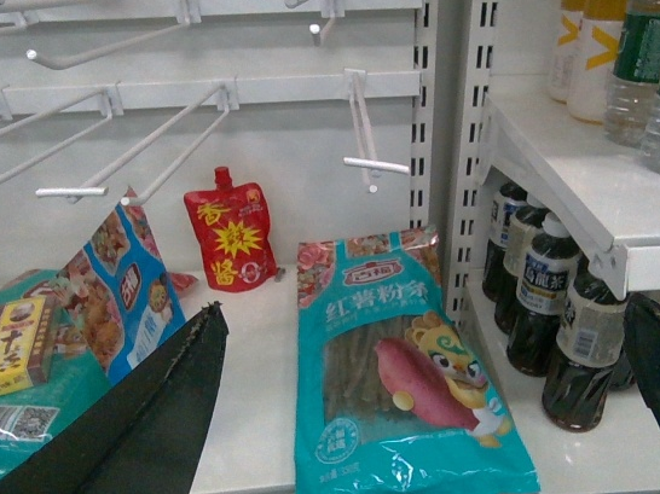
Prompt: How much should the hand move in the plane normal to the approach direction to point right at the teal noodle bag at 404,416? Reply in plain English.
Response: Shift 1in right and 12in down.

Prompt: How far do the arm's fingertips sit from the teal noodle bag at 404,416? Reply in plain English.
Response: 15in in a straight line.

